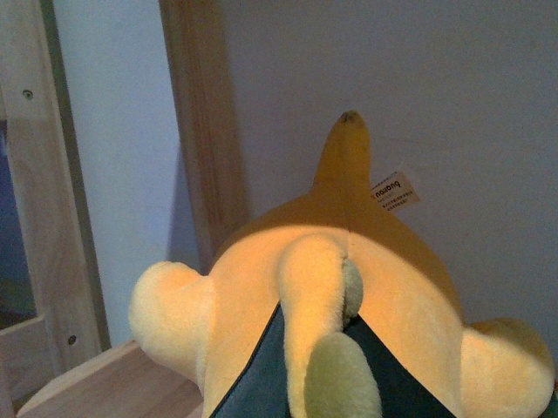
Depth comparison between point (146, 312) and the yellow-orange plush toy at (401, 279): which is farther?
point (146, 312)
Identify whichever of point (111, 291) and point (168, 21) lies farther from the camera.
point (111, 291)
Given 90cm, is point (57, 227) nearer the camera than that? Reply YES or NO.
YES
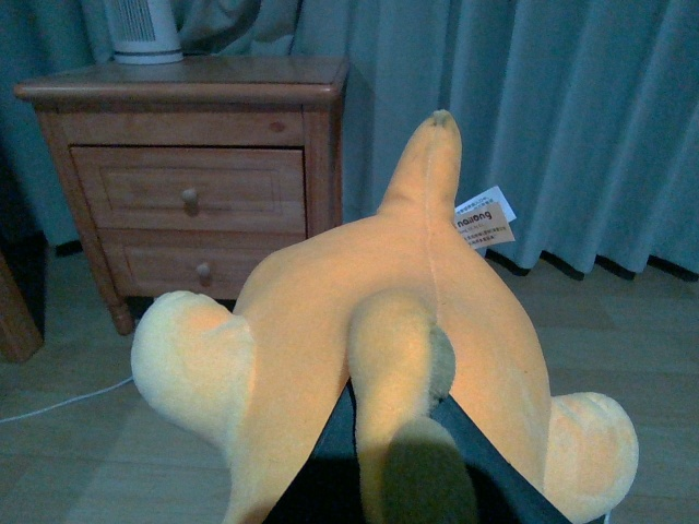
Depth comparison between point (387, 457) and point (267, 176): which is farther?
point (267, 176)
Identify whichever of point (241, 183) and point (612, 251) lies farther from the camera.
point (612, 251)
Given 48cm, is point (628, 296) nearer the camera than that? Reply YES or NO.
NO
